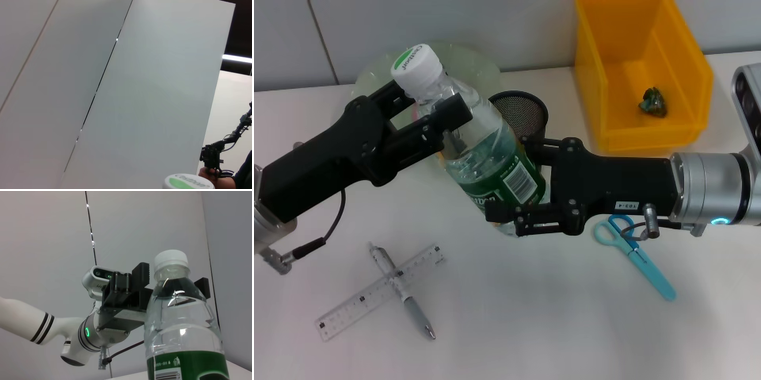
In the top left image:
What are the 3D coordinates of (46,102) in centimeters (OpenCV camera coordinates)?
(-19.7, 2.0, 65.8)

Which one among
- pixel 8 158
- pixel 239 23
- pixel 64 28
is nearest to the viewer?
pixel 8 158

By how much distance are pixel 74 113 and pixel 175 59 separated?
0.409m

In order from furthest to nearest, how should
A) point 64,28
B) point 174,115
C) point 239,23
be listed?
1. point 239,23
2. point 174,115
3. point 64,28

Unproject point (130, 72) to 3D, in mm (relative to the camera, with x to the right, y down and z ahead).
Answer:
(15, -81, 957)

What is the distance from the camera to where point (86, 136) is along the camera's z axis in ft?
2.932

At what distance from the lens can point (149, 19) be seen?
40.22 inches

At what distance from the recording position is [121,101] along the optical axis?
923mm

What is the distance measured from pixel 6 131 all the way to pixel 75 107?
0.971 feet

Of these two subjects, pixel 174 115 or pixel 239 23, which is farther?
pixel 239 23

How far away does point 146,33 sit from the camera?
3.290 feet

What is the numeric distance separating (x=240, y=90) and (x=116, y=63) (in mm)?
2470

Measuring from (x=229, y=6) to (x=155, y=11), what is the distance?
27.9 centimetres

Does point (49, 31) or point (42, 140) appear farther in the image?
point (42, 140)

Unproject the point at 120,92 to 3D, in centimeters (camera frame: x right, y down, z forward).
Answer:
(-1.9, -0.9, 93.5)

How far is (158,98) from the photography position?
91.3 cm

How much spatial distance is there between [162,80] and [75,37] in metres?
0.363

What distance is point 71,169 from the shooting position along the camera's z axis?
862 millimetres

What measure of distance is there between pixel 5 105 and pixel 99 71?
435 mm

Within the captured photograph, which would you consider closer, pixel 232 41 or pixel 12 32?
pixel 12 32

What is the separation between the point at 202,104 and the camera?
88.9cm

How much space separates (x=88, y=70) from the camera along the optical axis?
33.16 inches

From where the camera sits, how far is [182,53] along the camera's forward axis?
96.0 centimetres
